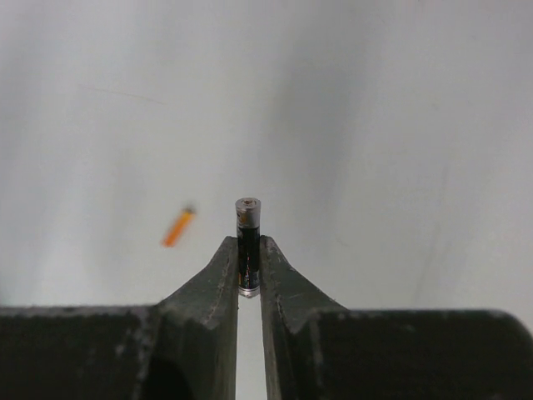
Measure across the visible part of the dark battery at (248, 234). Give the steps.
Physical size ≈ 3.8 cm
Edges: (248, 197), (248, 297)
Apparent size = 297 - 197 = 100 px
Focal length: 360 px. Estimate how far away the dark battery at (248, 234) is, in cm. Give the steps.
Distance = focal length × physical size / apparent size = 360 × 3.8 / 100 = 13.7 cm
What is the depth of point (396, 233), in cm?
28.3
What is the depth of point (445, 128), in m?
0.270
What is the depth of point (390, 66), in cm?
28.4
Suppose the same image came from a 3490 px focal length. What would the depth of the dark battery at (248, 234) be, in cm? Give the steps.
Distance = focal length × physical size / apparent size = 3490 × 3.8 / 100 = 132.6 cm
